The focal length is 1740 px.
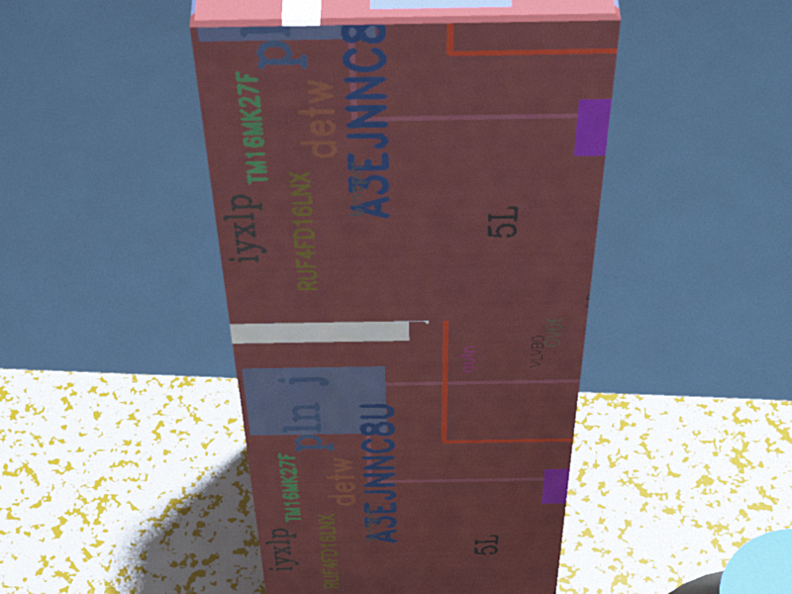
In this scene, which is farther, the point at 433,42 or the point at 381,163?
the point at 381,163

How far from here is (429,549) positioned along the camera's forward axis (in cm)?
40.1

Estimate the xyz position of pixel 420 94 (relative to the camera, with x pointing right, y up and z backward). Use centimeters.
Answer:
(0.4, 3.4, -29.1)

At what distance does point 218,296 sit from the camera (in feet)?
5.742

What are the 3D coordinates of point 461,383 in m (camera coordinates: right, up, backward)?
(0.013, -0.018, -0.352)

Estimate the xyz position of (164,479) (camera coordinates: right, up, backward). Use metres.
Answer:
(-0.062, -0.049, -0.469)

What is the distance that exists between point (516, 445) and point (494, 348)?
0.033 m

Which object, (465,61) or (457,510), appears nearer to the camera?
(465,61)

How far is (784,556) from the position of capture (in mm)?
309

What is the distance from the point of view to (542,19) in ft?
0.917

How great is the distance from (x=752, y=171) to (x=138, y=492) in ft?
4.819

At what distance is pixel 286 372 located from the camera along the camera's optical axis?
34.9cm

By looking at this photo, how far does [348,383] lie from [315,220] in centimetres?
4.9

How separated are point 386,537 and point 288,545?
23 millimetres

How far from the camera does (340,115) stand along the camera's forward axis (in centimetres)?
29.5

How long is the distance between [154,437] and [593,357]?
48.94 inches

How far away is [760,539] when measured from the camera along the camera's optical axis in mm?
311

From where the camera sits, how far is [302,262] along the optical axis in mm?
324

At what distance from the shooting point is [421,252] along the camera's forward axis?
1.056 feet

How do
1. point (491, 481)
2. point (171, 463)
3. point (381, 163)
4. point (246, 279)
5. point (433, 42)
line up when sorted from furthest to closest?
point (171, 463) > point (491, 481) > point (246, 279) > point (381, 163) > point (433, 42)

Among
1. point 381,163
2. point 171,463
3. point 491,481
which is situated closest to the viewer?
point 381,163

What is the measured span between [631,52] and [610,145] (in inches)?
5.95
